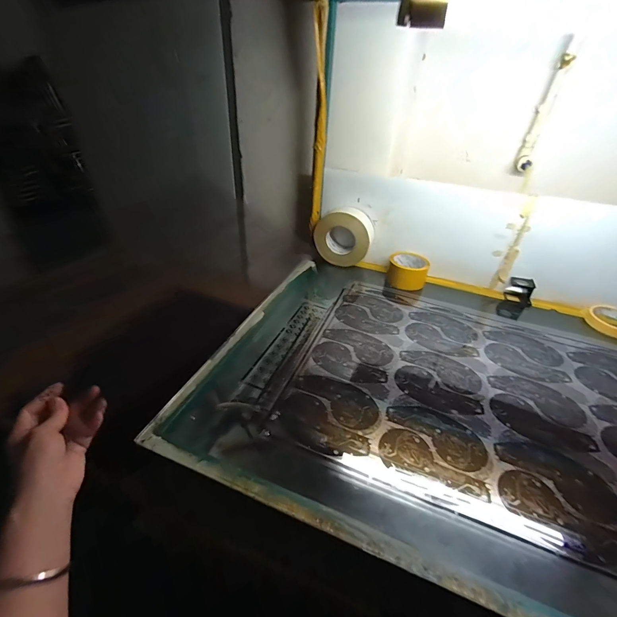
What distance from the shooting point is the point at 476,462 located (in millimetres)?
405

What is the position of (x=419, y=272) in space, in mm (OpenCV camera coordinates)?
(272, -89, 764)

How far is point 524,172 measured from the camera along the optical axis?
2.483ft

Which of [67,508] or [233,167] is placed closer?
[67,508]

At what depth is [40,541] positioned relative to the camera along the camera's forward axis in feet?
0.936

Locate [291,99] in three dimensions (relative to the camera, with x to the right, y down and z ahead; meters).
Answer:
(-0.043, -0.525, 0.782)

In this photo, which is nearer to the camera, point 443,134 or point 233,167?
point 443,134

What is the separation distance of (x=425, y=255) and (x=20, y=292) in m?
1.319

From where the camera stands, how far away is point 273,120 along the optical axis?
32.45 inches

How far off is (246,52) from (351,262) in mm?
580

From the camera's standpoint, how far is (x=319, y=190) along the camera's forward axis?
790mm

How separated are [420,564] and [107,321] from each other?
135.8cm

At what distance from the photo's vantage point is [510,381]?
1.735ft

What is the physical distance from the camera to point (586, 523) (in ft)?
1.168

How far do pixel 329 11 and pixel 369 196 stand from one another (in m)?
0.361

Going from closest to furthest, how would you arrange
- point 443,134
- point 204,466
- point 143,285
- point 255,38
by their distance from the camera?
point 204,466 → point 255,38 → point 443,134 → point 143,285

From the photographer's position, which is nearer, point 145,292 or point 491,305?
point 491,305

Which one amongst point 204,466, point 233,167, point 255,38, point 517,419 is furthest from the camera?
point 233,167

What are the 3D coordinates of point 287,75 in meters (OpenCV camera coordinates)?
(-0.052, -0.567, 0.756)

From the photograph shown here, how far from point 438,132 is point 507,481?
82.5cm

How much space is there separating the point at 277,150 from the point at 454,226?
0.510 m

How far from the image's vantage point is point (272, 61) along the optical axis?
2.472 ft

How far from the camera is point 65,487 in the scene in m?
0.327
